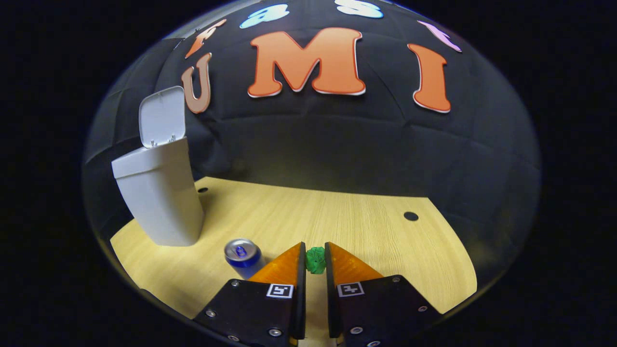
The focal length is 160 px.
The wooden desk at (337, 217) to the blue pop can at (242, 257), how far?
30 centimetres

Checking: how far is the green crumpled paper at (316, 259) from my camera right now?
12 centimetres

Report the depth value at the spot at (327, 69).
32 centimetres

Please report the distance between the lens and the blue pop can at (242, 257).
17 centimetres

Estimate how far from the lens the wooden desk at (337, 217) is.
42 centimetres

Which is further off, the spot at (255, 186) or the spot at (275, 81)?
the spot at (255, 186)

